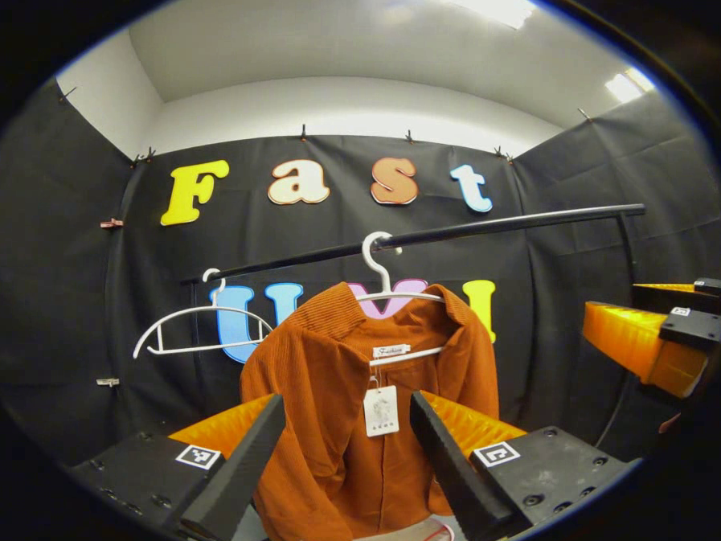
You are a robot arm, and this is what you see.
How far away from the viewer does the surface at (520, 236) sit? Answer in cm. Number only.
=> 108
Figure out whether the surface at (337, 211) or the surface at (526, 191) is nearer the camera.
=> surface at (337, 211)
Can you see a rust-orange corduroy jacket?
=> yes
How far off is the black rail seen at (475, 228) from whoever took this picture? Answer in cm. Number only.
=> 30
